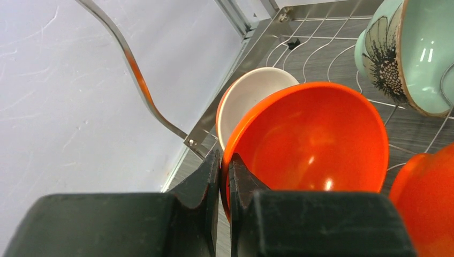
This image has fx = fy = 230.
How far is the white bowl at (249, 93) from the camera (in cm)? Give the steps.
Actual size: about 9.6 cm
Edge pixels: (215, 127), (281, 69)
Size in pixels = sqrt((281 - 215)^2 + (127 - 69)^2) = 88 px
Depth = focal length * actual size / size in pixels = 230 * 9.6 / 88 = 25.1 cm
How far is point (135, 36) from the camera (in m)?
0.450
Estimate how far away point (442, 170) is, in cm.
12.1
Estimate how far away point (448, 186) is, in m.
0.114
